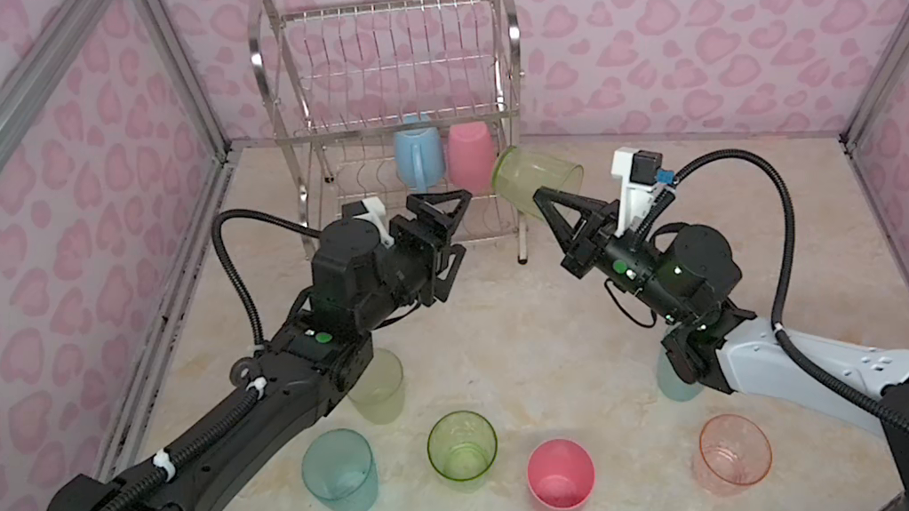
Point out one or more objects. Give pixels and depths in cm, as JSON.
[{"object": "clear peach plastic cup", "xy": [732, 453], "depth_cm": 85.8}, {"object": "chrome wire dish rack", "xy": [425, 68], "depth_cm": 117.3}]
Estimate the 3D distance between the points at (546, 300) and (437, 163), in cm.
27.5
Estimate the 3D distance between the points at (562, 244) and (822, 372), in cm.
29.3
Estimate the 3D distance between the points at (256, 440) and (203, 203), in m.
0.687
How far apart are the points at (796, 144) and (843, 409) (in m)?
0.790
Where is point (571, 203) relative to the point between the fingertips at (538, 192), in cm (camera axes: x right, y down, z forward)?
3.5, 1.3, -2.9
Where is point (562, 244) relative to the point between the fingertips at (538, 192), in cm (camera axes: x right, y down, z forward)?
2.5, 5.9, -1.9
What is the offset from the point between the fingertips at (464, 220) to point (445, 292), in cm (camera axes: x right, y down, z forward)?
-2.0, 8.4, -2.8
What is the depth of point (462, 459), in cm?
86.3
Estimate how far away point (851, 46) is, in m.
1.119
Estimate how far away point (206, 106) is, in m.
1.184
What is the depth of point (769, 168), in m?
0.710
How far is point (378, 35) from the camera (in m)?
1.179
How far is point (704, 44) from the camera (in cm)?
111.6
